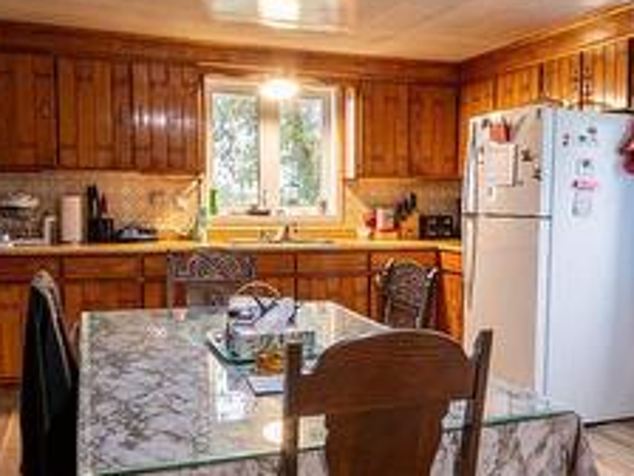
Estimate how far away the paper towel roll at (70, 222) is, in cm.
516.4
